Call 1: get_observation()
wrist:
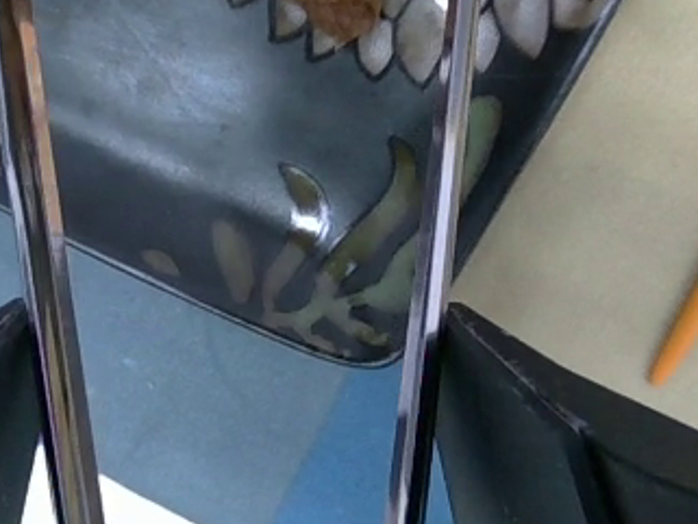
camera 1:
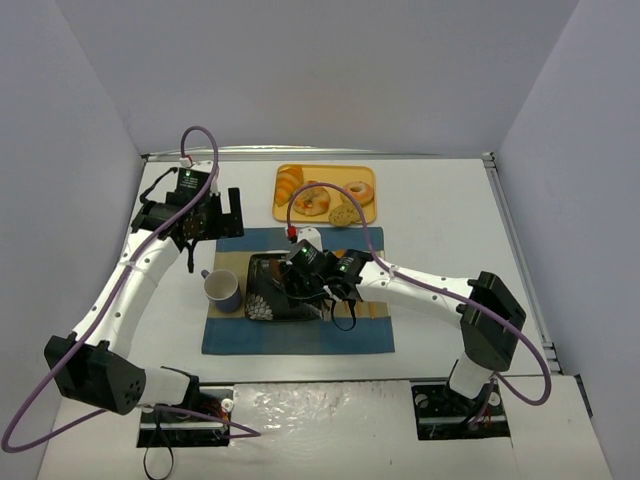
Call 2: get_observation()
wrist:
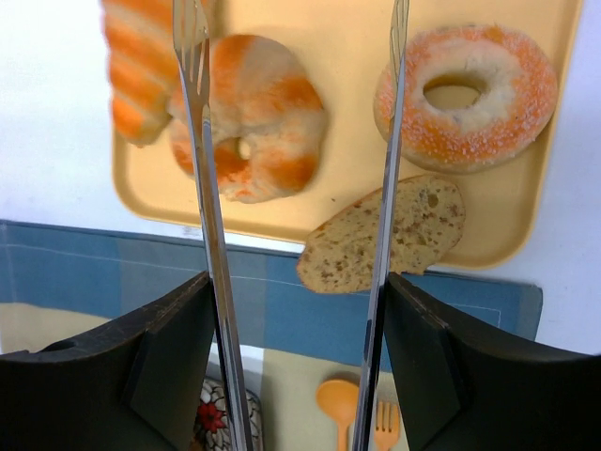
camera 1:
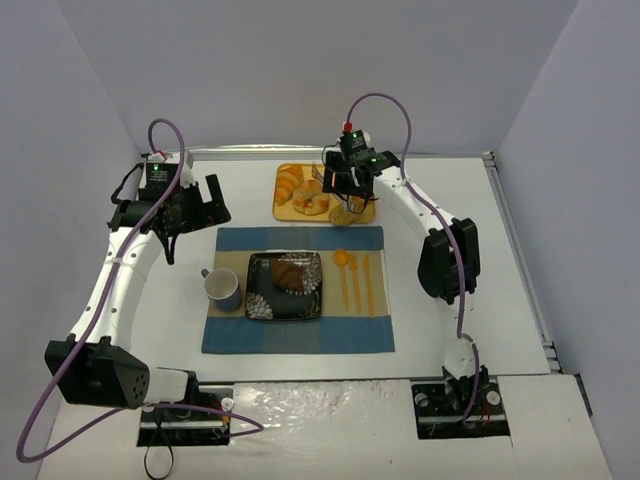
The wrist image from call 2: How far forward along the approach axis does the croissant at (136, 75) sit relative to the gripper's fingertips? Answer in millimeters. 151 millimeters
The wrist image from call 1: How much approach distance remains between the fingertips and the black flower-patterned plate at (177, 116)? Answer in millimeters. 84 millimeters
